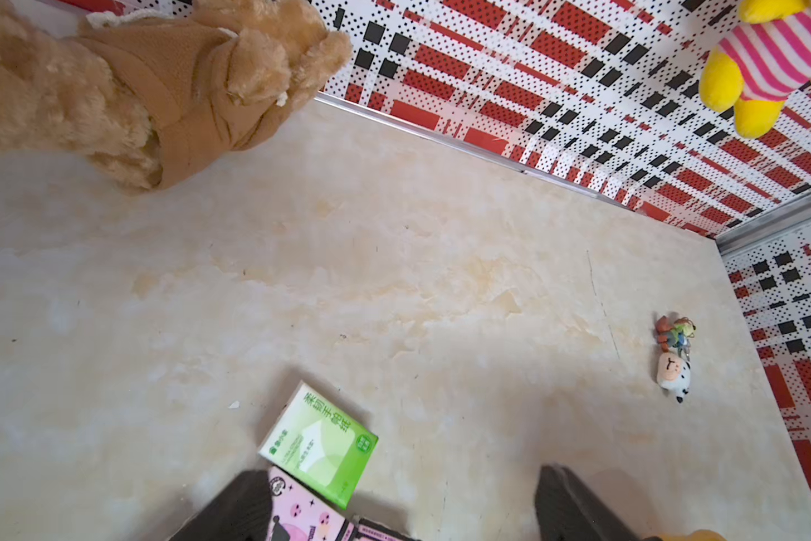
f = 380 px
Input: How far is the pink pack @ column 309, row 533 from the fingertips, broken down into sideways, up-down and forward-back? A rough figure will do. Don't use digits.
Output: Left two inches, then down seven inches, then forward three inches
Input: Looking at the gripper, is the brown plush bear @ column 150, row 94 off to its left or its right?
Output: Left
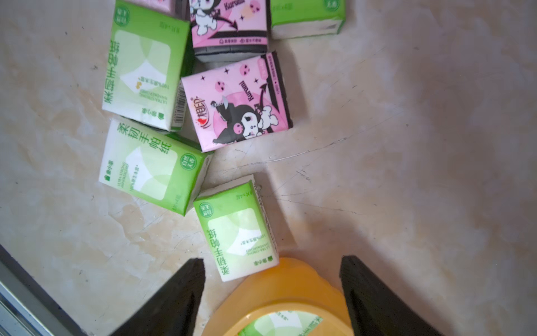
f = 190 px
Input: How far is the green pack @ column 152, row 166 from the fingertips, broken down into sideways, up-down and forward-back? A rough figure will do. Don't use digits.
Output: Left four inches, then up one inch, then forward three inches
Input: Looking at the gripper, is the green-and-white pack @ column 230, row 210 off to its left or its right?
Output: Left
